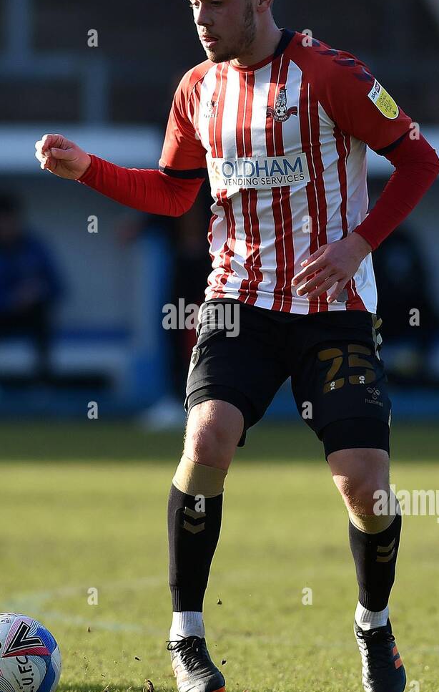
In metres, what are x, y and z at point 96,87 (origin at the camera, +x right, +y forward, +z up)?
(-1.58, 18.71, 3.31)

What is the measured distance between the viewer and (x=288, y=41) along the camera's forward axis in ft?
14.0

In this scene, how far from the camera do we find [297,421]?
15.2 m

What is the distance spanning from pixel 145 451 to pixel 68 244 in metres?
5.67

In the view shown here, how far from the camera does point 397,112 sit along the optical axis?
4193 millimetres

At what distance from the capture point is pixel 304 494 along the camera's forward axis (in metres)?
9.40

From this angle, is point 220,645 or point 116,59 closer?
point 220,645

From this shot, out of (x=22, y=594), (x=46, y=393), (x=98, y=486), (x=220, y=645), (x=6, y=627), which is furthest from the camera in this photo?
(x=46, y=393)

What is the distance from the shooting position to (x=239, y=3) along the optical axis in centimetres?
409

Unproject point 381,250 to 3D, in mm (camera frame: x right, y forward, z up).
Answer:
(1644, 14831, 965)

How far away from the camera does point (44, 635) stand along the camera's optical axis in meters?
4.11

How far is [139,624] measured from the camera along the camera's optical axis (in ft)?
17.5

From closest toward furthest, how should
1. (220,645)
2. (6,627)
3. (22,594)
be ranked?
(6,627)
(220,645)
(22,594)

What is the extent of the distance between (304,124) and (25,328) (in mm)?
11456

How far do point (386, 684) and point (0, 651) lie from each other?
1073mm

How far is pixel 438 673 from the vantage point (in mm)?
4537

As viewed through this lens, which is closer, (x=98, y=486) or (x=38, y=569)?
(x=38, y=569)

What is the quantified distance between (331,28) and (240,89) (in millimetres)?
18050

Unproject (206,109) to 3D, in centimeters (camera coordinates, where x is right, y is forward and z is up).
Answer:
(-4, 429, 69)

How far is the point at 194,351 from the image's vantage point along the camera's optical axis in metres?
4.35

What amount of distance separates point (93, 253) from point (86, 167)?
1264cm

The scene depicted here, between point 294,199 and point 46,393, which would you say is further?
point 46,393

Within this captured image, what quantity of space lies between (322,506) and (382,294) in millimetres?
6189
